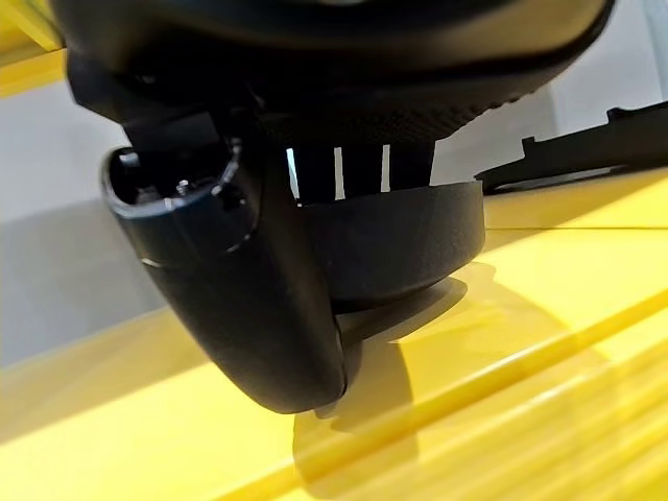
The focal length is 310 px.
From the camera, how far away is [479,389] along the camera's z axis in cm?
7.0

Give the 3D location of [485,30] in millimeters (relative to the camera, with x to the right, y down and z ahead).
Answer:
(19, -29, 40)

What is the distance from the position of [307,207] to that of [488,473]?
0.230 feet

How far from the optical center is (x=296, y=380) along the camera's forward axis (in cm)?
6.7

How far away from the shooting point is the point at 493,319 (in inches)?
3.86

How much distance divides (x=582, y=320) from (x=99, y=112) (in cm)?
12.4

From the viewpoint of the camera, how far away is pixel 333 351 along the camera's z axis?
0.244 ft

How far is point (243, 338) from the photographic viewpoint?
59 millimetres

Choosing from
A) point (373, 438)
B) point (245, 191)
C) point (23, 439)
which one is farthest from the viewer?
point (23, 439)

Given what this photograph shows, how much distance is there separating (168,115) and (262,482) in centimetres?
7.1

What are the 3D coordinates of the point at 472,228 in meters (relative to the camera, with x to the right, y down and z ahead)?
(0.053, -0.012, 0.118)

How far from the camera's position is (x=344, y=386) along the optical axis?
80 mm

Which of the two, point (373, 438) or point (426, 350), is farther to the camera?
point (426, 350)

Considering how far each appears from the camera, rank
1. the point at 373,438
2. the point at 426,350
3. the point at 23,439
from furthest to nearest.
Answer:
the point at 23,439
the point at 426,350
the point at 373,438

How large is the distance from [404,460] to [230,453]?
0.147ft

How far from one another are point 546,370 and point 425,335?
37mm

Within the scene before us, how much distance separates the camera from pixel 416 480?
0.211 feet

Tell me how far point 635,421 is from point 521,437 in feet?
0.142

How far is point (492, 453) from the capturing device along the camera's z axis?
6.2 cm

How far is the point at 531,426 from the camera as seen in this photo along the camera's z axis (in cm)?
6.4

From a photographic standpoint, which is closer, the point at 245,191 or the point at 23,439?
the point at 245,191

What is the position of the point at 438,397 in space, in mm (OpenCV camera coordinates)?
(23, 30, 69)
